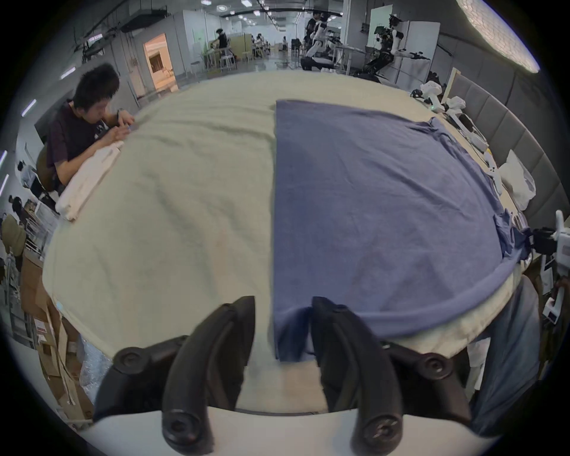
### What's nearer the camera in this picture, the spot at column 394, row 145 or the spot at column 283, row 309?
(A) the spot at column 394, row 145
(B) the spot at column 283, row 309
B

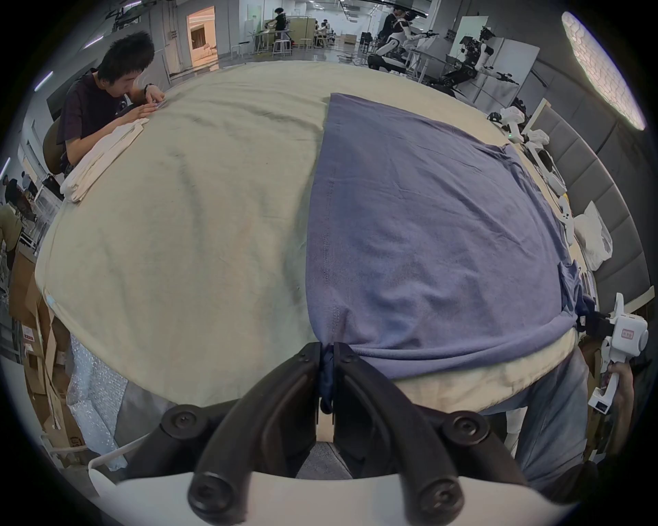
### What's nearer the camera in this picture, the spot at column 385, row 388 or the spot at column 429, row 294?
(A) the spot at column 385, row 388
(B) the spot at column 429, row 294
A

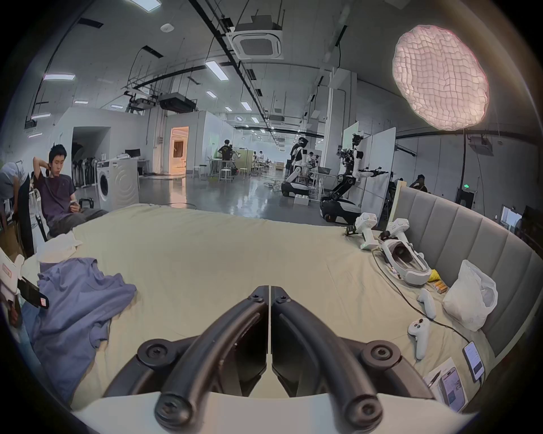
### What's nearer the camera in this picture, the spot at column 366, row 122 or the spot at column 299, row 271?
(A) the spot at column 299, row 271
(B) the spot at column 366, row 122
A

